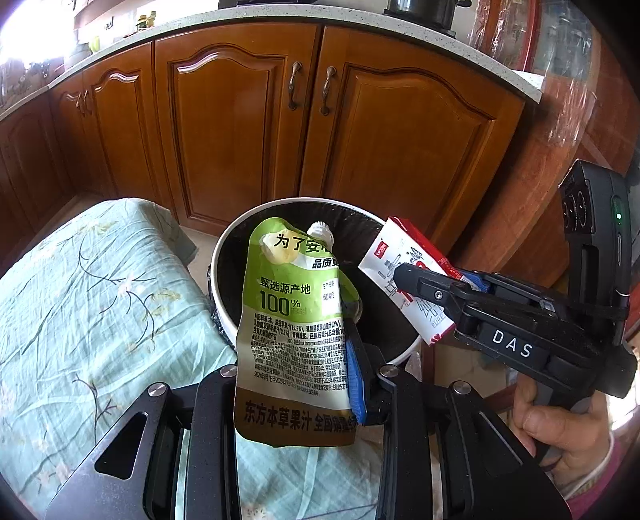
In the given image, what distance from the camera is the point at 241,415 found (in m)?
0.064

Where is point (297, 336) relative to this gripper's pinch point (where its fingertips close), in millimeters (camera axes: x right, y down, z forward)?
(-4, -4, -32)

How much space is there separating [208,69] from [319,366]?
645 mm

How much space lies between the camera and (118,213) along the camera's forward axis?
0.848 feet

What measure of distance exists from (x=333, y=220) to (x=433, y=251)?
0.156 m

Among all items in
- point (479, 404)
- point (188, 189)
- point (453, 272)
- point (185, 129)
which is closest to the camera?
point (479, 404)

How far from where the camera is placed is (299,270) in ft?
0.391

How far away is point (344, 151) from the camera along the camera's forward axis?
521mm

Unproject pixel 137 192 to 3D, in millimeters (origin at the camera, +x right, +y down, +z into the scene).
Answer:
(-680, -281, 785)

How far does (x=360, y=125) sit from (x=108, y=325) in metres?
0.549

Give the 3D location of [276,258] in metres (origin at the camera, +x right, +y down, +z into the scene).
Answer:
(-0.016, -0.002, 0.122)

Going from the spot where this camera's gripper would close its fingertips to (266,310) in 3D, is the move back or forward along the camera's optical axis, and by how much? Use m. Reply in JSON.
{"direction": "back", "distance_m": 0.029}

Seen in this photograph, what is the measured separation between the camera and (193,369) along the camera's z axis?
0.160 metres

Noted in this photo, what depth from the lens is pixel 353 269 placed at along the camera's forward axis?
30.0 centimetres

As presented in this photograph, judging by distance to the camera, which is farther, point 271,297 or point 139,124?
point 139,124

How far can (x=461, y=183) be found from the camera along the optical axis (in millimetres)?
479

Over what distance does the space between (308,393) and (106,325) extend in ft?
0.672

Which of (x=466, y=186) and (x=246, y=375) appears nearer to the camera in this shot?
(x=246, y=375)

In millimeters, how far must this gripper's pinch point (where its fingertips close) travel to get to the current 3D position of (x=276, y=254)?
43

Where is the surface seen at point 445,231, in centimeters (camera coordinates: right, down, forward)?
(36.4, -8.4, 58.2)

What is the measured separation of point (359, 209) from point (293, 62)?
376 mm

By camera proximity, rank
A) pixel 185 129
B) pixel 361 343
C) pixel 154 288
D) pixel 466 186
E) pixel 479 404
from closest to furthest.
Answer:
pixel 479 404
pixel 361 343
pixel 154 288
pixel 466 186
pixel 185 129

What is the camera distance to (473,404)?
5.6cm

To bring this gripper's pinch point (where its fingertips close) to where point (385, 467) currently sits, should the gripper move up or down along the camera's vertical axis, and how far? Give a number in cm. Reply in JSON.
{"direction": "down", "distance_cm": 1.8}

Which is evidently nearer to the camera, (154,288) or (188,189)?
(154,288)

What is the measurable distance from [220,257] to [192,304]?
0.049 meters

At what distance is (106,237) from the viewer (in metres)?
0.228
